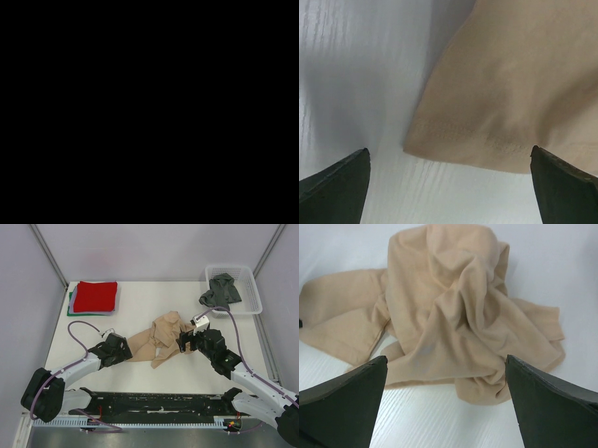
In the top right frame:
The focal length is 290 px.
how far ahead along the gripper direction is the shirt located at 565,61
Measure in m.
0.050 m
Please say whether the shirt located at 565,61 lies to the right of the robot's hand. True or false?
true
